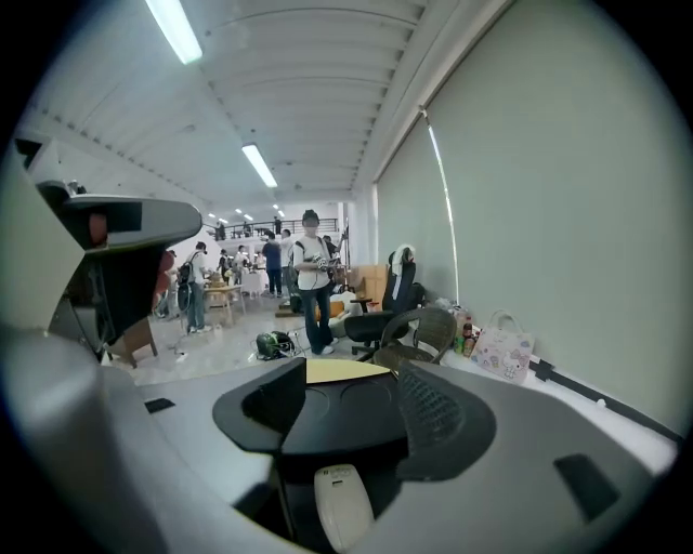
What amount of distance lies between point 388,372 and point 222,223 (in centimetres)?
566.0

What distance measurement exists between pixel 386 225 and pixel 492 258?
187.1 centimetres

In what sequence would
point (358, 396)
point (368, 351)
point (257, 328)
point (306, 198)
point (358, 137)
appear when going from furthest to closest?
point (306, 198), point (257, 328), point (358, 137), point (368, 351), point (358, 396)

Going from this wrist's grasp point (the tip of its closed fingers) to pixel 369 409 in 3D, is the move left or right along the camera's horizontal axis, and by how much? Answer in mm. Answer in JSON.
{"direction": "right", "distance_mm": 36}

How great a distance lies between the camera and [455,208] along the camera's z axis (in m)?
1.183

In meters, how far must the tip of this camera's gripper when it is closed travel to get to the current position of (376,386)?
0.209

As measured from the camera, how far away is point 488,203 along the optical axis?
0.864 metres

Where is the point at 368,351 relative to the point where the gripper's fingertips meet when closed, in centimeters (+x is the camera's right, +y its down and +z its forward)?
(20.2, 70.9, 156.4)

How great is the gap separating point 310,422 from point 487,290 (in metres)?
1.319

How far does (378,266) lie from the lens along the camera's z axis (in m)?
2.327

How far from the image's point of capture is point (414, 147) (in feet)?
5.082

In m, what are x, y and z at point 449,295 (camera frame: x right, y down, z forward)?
(0.917, 0.148, 1.381)

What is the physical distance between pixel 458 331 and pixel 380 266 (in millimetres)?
1411

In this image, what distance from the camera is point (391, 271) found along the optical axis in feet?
5.462

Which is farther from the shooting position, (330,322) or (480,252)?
(330,322)

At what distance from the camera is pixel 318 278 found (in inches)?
68.34

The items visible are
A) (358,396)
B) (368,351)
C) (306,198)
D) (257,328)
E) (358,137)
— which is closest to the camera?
(358,396)

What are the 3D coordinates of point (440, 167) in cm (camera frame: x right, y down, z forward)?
(83.9, -105.8, 124.9)

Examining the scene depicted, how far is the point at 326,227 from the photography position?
184.55 inches

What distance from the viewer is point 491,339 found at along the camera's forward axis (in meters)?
0.787

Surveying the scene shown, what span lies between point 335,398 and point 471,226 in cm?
139.1

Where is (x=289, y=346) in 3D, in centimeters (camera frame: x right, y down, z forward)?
(-75.8, 83.6, 190.0)

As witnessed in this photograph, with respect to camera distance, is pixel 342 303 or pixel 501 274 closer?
pixel 501 274

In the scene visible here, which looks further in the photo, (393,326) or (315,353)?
(315,353)

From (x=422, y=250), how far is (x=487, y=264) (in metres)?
0.822

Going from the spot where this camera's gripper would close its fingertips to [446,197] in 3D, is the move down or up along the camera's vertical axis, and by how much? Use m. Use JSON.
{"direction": "up", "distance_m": 0.796}

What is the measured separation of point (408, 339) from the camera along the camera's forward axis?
153.9 centimetres
